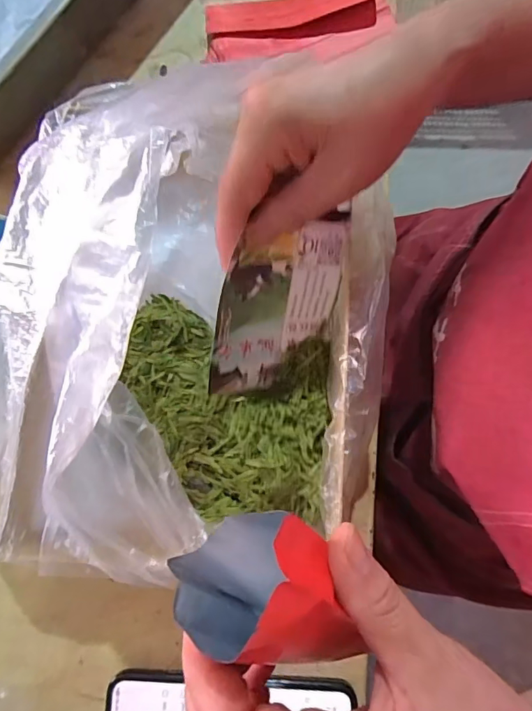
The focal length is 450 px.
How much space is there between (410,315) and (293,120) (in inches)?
11.28

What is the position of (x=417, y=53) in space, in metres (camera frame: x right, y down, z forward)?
(0.072, -0.144, 0.219)

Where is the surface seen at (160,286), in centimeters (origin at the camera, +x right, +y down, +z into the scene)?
(-8.1, -5.2, 34.5)

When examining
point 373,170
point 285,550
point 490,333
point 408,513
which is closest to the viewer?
point 285,550

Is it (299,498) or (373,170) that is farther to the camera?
(299,498)

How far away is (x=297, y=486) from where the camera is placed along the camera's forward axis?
0.986 ft

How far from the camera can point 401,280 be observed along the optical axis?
51.5 cm

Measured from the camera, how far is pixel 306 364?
322mm

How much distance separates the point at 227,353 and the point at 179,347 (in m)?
0.045

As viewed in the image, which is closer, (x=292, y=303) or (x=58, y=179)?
(x=58, y=179)

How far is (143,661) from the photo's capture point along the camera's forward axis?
1.003ft

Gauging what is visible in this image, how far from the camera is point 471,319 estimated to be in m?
0.279

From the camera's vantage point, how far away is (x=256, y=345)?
31.5 centimetres

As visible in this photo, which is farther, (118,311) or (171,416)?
(171,416)

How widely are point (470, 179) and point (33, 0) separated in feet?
1.554

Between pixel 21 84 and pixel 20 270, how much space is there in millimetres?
277

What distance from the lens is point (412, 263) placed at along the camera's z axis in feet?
1.672

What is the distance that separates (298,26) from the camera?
39.3cm

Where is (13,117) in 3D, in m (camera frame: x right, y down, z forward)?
(-0.223, -0.210, 0.403)

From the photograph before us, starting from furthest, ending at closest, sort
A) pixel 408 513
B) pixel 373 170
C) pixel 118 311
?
pixel 408 513 > pixel 373 170 > pixel 118 311

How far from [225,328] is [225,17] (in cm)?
30.5

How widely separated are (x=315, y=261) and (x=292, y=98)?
101 millimetres

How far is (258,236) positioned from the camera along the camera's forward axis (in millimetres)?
258
